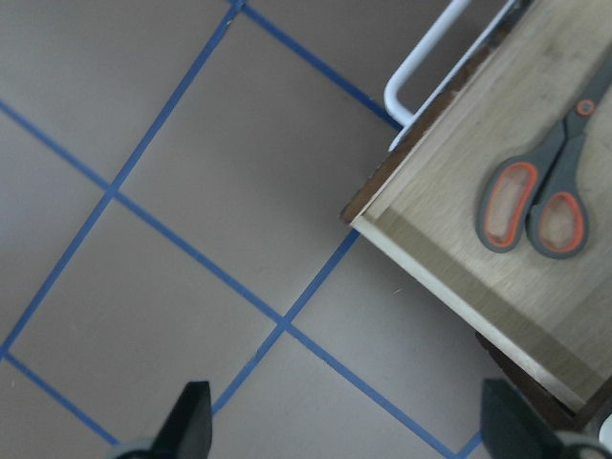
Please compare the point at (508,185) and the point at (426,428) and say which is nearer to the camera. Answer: Should be the point at (508,185).
